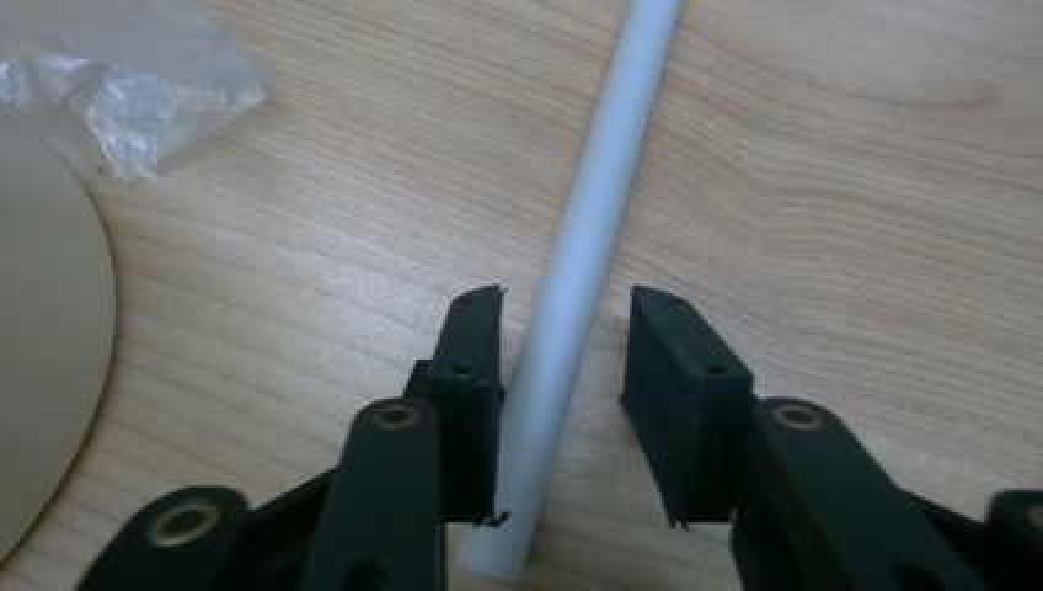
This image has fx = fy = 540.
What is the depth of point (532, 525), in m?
0.101
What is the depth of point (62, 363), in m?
0.102
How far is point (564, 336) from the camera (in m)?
0.108
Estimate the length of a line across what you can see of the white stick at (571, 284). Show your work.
Actual size ≈ 1.2 cm
Opposite edges: (544, 277), (598, 292)
Apparent size = √((598 - 544)² + (292 - 277)²) = 56 px
